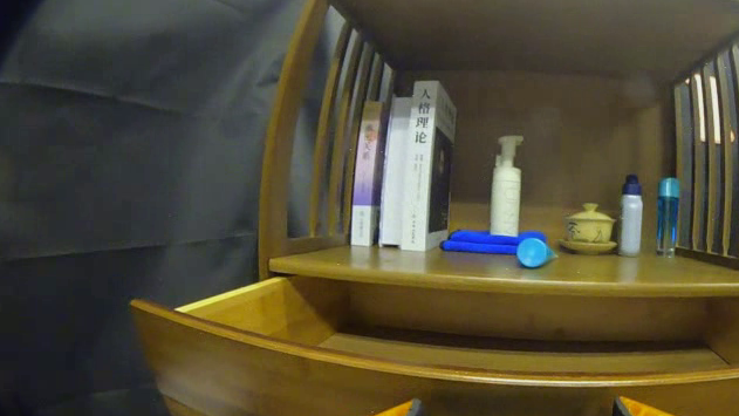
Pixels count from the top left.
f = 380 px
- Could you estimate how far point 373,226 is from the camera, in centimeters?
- Estimated at 55.1 cm.
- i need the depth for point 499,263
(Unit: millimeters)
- 395 mm.
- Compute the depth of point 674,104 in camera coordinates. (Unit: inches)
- 20.5 in from the camera.
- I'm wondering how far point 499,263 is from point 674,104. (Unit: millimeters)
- approx 518 mm
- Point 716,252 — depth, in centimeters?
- Close to 35.8 cm.
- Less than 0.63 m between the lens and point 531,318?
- yes
